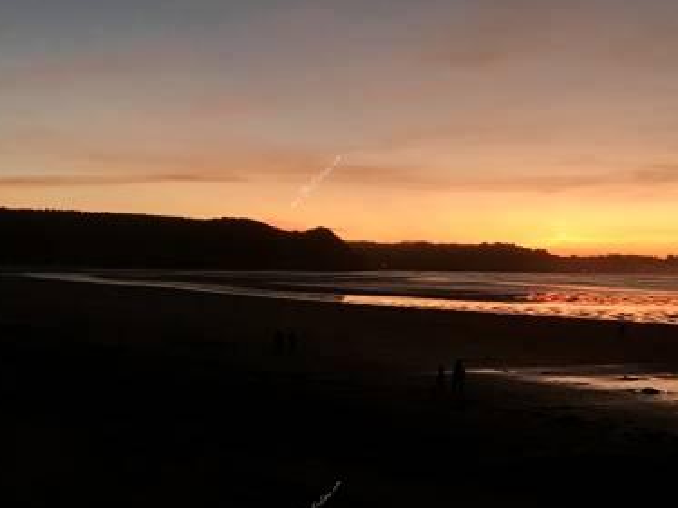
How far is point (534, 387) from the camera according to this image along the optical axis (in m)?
26.5

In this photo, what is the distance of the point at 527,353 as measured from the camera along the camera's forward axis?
120 ft

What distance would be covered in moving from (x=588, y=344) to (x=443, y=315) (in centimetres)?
1737

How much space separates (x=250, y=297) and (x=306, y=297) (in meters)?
5.09

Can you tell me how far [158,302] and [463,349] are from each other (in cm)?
3306

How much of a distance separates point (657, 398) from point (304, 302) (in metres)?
44.6

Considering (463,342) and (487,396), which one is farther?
(463,342)

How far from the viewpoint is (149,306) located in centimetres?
6094

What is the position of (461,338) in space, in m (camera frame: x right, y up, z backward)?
(5.64, -3.88, -42.12)

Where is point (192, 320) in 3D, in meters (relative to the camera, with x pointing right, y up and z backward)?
(-7.83, -3.55, -49.30)

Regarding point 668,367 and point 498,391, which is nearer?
point 498,391

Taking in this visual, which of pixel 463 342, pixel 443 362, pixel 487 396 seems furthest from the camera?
pixel 463 342

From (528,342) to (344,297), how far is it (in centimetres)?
3914

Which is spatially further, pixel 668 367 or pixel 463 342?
pixel 463 342

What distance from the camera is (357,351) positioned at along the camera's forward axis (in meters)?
35.4

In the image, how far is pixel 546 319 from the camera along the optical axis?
183ft

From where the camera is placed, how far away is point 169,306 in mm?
61482

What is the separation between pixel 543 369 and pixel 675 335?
17.3 meters

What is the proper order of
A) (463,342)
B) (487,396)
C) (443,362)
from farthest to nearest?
1. (463,342)
2. (443,362)
3. (487,396)

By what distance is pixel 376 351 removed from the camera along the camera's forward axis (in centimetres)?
3562

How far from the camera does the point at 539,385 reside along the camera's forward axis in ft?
88.5

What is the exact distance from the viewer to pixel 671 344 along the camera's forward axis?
1615 inches

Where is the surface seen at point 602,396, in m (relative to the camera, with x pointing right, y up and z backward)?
(7.21, -3.89, -25.10)
